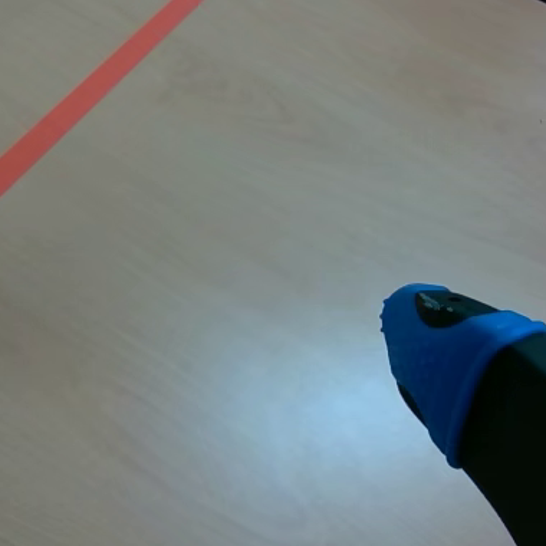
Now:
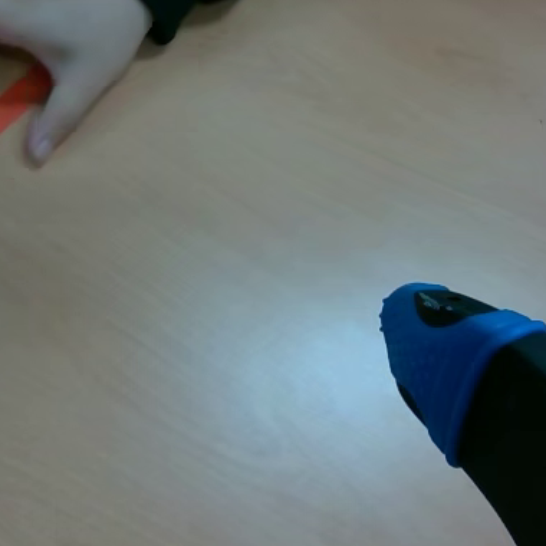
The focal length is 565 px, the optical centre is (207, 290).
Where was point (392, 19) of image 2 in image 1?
[396, 67]
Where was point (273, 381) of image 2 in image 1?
[295, 445]
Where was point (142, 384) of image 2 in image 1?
[158, 452]
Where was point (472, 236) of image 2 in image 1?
[490, 284]
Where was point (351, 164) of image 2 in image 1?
[363, 214]
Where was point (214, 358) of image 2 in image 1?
[233, 422]
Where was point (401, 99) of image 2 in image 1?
[410, 147]
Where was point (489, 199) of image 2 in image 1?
[505, 245]
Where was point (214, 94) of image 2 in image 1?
[222, 146]
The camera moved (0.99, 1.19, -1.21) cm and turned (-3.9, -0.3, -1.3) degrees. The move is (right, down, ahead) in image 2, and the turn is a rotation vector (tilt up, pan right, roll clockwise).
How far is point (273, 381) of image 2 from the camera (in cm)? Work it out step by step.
Match in image 1: (295, 445)
Lens distortion: small
Corrected for the turn = (295, 445) rotated by (3.9, 0.3, 1.3) degrees = (294, 406)
Disparity in y = 406 - 381 = 25 px
Pixels from centre = 406 - 290 = 116 px
Depth = (focal length * move down - pixels from centre * move ahead) / disparity = (565 * 1.19 - 116 * (-1.21)) / 25 = (672.35 - (-140.36)) / 25 = 812.71 / 25 = 32.5 cm
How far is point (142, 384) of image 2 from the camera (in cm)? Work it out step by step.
Match in image 1: (158, 452)
Lens distortion: small
Corrected for the turn = (158, 452) rotated by (3.9, 0.3, 1.3) degrees = (159, 410)
Disparity in y = 410 - 384 = 26 px
Pixels from centre = 410 - 290 = 120 px
Depth = (focal length * move down - pixels from centre * move ahead) / disparity = (565 * 1.19 - 120 * (-1.21)) / 26 = (672.35 - (-145.2)) / 26 = 817.55 / 26 = 31.4 cm
